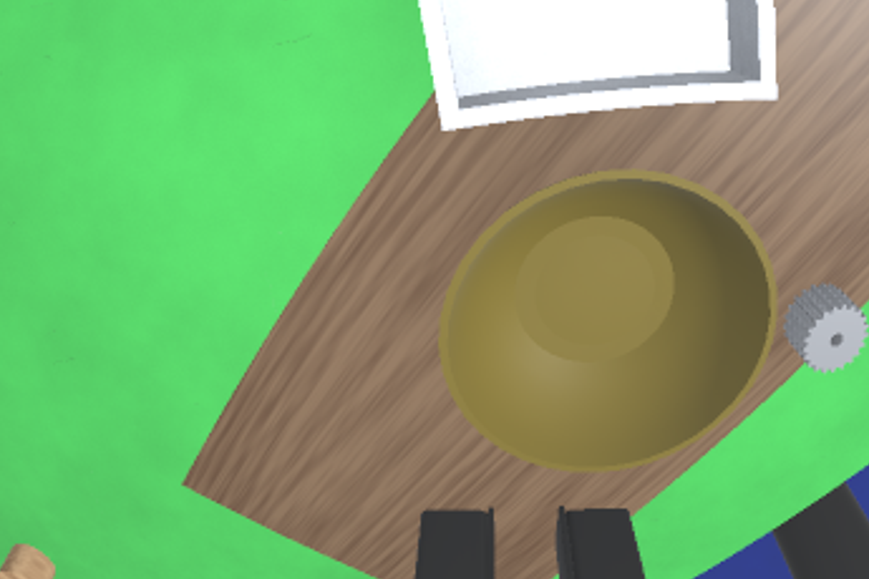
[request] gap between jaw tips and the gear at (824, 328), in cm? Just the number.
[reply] 18.1
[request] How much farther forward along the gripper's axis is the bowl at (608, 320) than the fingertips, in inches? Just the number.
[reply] 5.2
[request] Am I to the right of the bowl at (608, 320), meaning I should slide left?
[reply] No
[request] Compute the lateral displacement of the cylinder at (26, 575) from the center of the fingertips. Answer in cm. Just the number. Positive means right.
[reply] -30.5
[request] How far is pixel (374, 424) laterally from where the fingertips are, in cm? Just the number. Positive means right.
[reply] -5.8
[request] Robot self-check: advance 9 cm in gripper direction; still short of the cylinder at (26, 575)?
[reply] Yes
